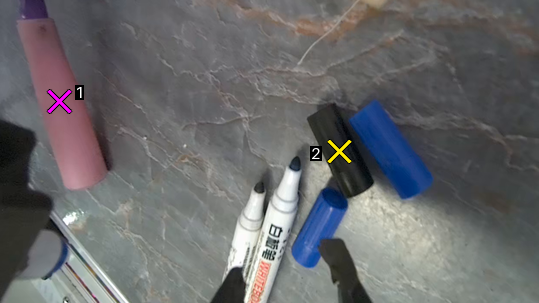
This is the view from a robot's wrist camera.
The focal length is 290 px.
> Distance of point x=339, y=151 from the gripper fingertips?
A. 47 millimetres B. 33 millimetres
A
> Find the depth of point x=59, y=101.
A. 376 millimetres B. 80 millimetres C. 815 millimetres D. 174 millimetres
D
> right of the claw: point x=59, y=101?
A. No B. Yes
A
